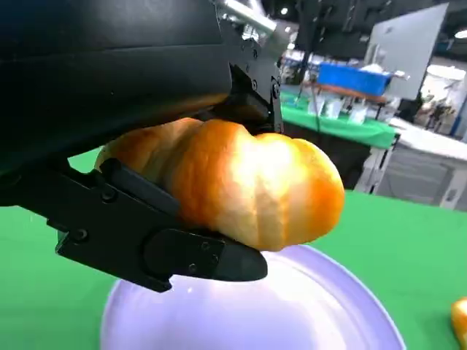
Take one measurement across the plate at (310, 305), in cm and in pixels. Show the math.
Physical size ≈ 19.8 cm
Opposite edges: (109, 297), (375, 297)
Size in the image = 375 - 109 = 266 px
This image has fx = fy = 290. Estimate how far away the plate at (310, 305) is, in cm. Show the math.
Depth = focal length · physical size / size in the image = 290 · 19.8 / 266 = 21.6 cm
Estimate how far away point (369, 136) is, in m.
0.952
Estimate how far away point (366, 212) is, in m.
0.453
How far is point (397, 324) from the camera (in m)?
0.239
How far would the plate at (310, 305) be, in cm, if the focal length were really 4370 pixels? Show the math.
Depth = focal length · physical size / size in the image = 4370 · 19.8 / 266 = 325.3 cm
